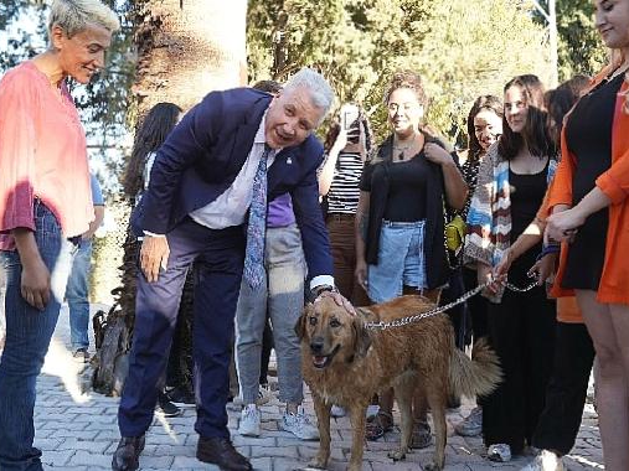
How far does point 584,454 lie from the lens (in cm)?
470

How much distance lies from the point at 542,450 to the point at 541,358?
2.01ft

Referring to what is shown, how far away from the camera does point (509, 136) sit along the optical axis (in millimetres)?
4505

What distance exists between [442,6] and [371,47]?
183 cm

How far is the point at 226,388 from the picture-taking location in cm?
426

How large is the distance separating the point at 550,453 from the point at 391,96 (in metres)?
2.40

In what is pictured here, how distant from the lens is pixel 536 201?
14.7 ft

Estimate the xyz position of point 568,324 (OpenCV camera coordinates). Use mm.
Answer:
(1232, 430, 3766)

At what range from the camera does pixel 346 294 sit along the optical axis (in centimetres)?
578

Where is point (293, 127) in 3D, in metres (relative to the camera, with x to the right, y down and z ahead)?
(-0.10, -0.54, 3.78)

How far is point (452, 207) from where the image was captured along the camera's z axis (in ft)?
17.2

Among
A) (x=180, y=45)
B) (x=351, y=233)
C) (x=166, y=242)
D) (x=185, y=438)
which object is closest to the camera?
(x=166, y=242)

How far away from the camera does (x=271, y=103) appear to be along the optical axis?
3986 millimetres

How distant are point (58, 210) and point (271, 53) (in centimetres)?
1389

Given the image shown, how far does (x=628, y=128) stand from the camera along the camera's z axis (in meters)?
2.94

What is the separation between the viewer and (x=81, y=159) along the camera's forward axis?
3.30 m

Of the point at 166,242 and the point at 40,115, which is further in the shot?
the point at 166,242

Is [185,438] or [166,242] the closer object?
[166,242]

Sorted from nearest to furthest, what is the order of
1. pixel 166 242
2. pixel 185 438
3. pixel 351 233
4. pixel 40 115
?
1. pixel 40 115
2. pixel 166 242
3. pixel 185 438
4. pixel 351 233

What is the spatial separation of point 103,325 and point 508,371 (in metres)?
3.51

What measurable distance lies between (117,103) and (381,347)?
18.8 metres

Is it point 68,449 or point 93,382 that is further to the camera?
point 93,382

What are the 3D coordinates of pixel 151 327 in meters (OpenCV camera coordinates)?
(-0.87, 0.49, 4.07)
